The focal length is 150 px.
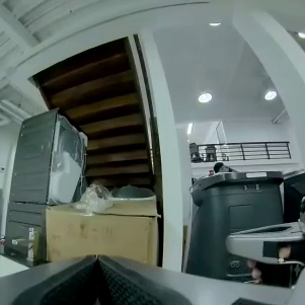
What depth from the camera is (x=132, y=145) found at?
89.68 inches

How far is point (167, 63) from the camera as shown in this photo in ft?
13.700

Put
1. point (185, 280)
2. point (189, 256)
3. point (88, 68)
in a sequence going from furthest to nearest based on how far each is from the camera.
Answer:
point (88, 68)
point (189, 256)
point (185, 280)

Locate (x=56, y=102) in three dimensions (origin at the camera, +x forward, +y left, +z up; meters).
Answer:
(1.823, 1.261, 0.748)

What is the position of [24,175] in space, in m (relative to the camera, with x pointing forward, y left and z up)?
(0.972, 1.049, -0.167)

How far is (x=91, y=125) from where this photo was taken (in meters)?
2.117

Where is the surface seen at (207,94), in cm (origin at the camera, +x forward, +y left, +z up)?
(544.7, -190.8, 194.9)

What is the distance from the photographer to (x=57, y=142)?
3.637 feet

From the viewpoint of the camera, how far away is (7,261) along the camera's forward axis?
378mm

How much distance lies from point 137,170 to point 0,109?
2551mm

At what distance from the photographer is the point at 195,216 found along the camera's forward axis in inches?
39.77

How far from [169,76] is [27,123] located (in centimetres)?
432.1

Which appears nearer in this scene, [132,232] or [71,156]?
[132,232]

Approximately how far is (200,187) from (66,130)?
1192 mm

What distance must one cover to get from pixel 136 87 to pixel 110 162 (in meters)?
1.202

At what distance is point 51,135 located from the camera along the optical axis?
3.573 ft

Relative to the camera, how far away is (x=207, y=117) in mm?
6279

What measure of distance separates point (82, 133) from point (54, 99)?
2.690 ft

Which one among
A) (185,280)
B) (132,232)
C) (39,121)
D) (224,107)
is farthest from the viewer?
(224,107)

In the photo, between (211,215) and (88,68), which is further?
(88,68)

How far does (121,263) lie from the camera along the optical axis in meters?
0.085

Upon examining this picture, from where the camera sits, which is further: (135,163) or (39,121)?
(135,163)

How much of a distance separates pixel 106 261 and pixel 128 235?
1.661ft
